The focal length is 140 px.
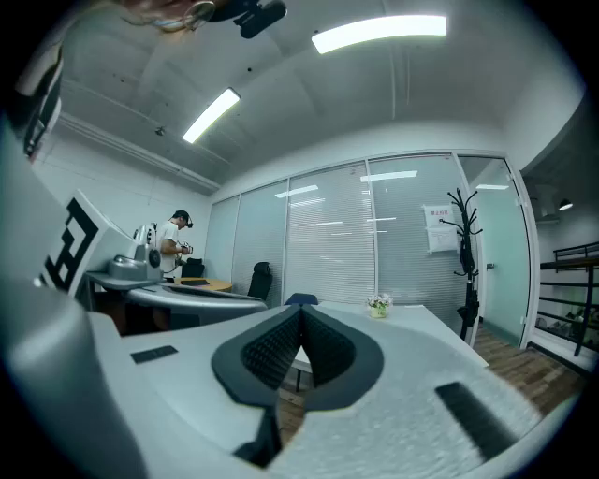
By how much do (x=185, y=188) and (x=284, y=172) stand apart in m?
2.45

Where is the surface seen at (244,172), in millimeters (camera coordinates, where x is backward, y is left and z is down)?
(-2603, 1133, -1286)

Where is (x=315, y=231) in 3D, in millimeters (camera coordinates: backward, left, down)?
(-1628, -175, -54)

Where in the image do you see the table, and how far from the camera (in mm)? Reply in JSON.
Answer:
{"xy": [412, 323], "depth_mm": 682}

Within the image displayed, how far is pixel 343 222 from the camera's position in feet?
4.90

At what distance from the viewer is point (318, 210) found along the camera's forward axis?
65.33 inches

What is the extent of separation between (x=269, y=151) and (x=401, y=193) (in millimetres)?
2281

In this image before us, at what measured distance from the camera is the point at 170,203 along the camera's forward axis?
2315 millimetres

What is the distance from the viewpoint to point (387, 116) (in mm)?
1396

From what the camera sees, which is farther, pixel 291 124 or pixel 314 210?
pixel 291 124

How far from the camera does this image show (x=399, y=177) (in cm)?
127.0

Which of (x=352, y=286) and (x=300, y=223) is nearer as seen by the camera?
(x=352, y=286)

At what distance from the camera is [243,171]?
262.9 cm

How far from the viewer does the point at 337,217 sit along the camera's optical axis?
1536mm

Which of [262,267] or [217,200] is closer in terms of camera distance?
[262,267]

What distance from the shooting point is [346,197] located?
4.994 feet

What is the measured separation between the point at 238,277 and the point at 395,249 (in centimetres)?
216.6

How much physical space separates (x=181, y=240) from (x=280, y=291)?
8.083ft
